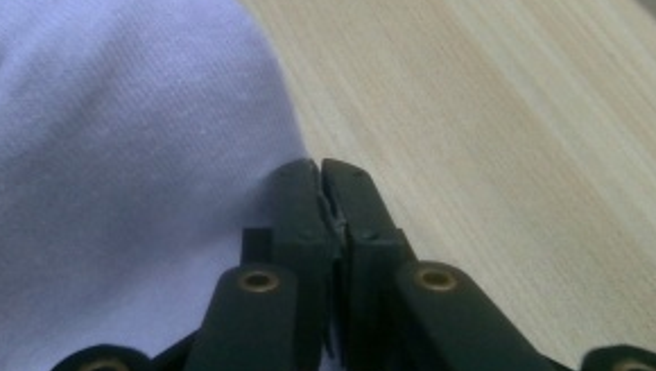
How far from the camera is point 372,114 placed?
0.417 feet

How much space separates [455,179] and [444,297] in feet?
0.20

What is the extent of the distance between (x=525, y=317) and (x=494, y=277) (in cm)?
1.0

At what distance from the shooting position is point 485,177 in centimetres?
12.4

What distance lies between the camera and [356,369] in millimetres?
76

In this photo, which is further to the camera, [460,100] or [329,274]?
[460,100]

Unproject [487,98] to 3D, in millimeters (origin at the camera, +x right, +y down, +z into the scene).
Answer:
(41, -23, 133)

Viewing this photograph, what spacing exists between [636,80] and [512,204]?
53 millimetres

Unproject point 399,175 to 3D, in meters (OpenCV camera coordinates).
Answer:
(0.017, -0.003, 0.122)

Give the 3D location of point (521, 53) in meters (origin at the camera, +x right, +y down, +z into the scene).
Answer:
(0.052, -0.036, 0.139)

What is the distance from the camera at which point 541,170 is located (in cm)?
12.7

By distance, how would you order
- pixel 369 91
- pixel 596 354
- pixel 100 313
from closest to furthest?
pixel 596 354 → pixel 100 313 → pixel 369 91

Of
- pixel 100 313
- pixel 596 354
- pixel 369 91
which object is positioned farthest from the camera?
pixel 369 91

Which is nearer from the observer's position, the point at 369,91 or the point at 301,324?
the point at 301,324

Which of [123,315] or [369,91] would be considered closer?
[123,315]

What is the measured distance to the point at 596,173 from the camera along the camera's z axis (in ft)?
0.42

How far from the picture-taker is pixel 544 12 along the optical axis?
0.477ft

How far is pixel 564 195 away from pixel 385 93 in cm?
4.9

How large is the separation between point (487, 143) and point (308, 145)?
0.04 m

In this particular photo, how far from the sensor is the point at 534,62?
0.455 ft

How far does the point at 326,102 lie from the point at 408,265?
0.214ft

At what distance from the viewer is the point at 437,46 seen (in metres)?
0.14

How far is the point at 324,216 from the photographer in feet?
0.27
